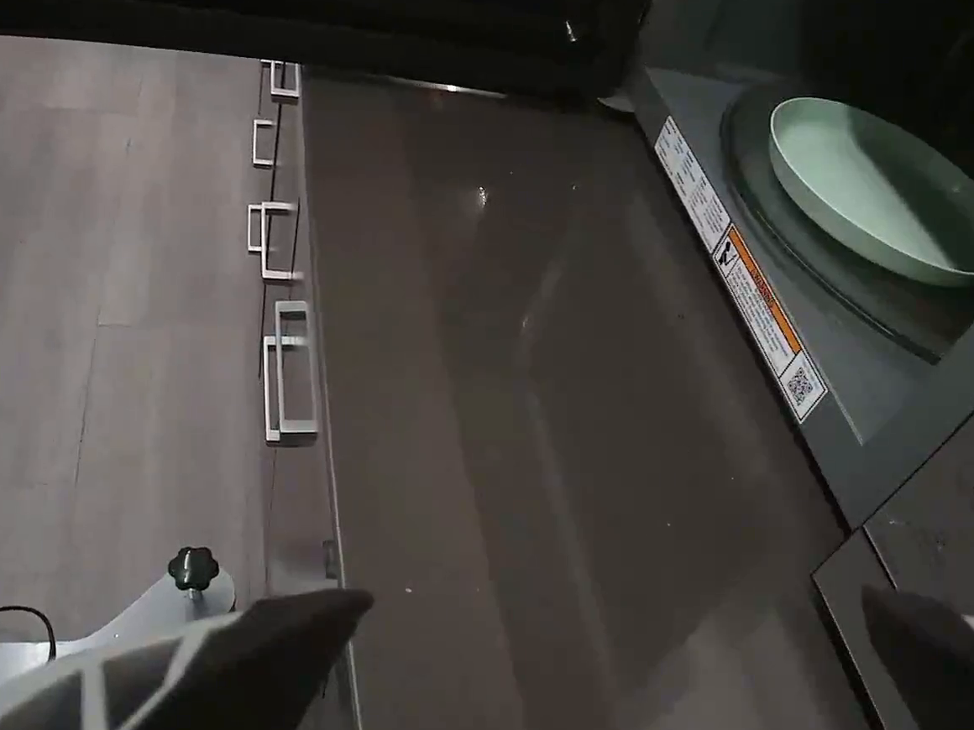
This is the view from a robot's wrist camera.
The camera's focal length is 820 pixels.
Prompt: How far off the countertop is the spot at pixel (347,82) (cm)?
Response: 0.0cm

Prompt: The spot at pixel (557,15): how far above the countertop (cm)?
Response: 6.5cm

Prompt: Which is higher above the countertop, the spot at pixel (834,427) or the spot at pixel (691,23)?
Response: The spot at pixel (691,23)

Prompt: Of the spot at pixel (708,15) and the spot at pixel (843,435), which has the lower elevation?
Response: The spot at pixel (843,435)

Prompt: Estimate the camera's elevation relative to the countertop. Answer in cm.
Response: 29.6cm

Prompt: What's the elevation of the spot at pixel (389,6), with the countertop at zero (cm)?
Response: 5.3cm

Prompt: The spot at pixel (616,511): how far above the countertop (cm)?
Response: 0.0cm

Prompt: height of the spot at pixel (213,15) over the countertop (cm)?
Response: 3.5cm

